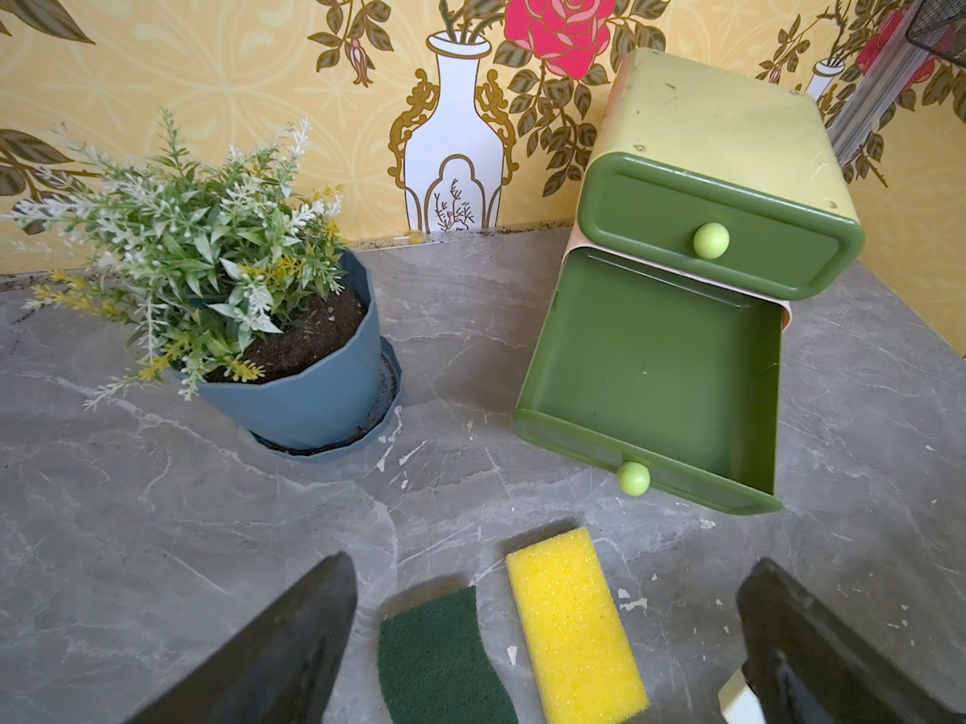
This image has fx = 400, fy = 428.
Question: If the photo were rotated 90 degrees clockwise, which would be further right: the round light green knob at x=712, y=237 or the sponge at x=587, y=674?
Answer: The round light green knob.

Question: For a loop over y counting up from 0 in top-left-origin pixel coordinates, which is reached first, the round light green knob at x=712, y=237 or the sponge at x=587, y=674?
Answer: The round light green knob.

